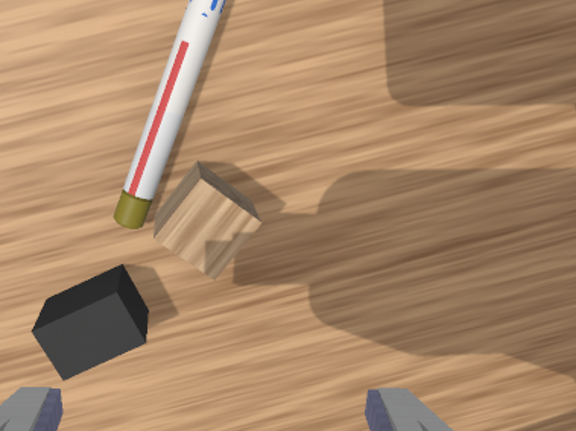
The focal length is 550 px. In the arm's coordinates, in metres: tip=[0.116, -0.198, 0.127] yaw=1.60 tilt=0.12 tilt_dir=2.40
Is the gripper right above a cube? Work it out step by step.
Cube: at (205, 220)
Spot straight below the gripper: (193, 224)
Error right in the picture ~ 0.004 m
Error up in the picture ~ 0.001 m
Picture right, in the arm's axes = (cos(yaw), sin(yaw)) = (cos(1.60), sin(1.60)) = (-0.029, 1.000)
Picture up, in the arm's axes = (-sin(yaw), cos(yaw)) = (-1.000, -0.029)
Move = error right * picture right + error up * picture up = 0.004 * (-0.029, 1.000) + 0.001 * (-1.000, -0.029) = (-0.001, 0.004) m
Goal = tip + move = (0.116, -0.198) + (-0.001, 0.004) = (0.115, -0.194) m
Distance to move = sqrt((-0.001)**2 + 0.004**2) = 0.004 m
Lined up (within 0.02 m)? 0.004 < 0.02, so yes
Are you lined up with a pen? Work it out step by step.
Pen: at (186, 59)
Spot straight below the gripper: (193, 224)
Error right in the picture ~ -0.002 m
Error up in the picture ~ 0.046 m
Picture right, in the arm's axes = (cos(yaw), sin(yaw)) = (cos(1.60), sin(1.60)) = (-0.029, 1.000)
Picture up, in the arm's axes = (-sin(yaw), cos(yaw)) = (-1.000, -0.029)
Move = error right * picture right + error up * picture up = -0.002 * (-0.029, 1.000) + 0.046 * (-1.000, -0.029) = (-0.046, -0.003) m
Goal = tip + move = (0.116, -0.198) + (-0.046, -0.003) = (0.070, -0.201) m
Distance to move = sqrt((-0.046)**2 + (-0.003)**2) = 0.046 m
Lined up (within 0.02 m)? 0.046 >= 0.02, so no
